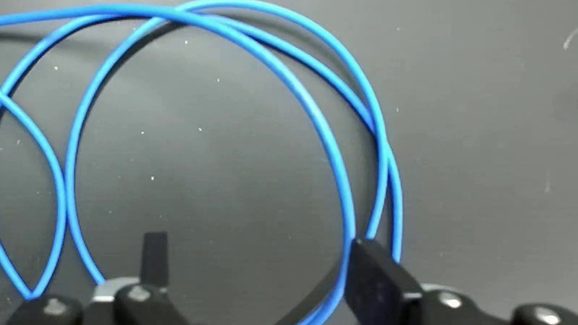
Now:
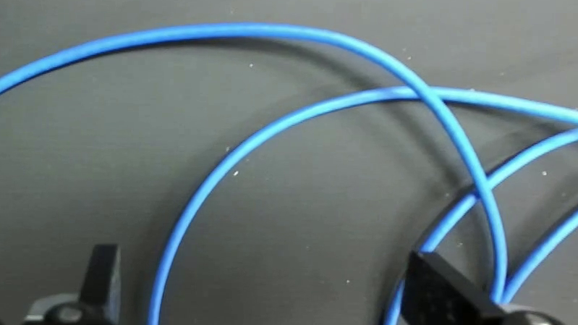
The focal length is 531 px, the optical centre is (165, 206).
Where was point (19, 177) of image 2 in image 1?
out of view
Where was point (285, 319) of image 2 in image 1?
out of view
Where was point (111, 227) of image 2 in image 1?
out of view
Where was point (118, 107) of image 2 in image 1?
out of view
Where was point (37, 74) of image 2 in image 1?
out of view
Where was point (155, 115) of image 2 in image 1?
out of view
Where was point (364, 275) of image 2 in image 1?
out of view
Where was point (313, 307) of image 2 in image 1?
out of view
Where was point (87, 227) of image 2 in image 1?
out of view
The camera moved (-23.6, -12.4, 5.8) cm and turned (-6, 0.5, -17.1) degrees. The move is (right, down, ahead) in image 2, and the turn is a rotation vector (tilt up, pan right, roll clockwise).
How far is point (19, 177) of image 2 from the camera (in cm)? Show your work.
Match in image 1: out of view, so can't triangulate
Estimated depth ≈ 26.7 cm
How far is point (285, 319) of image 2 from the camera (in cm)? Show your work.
Match in image 1: out of view, so can't triangulate
Estimated depth ≈ 29.2 cm
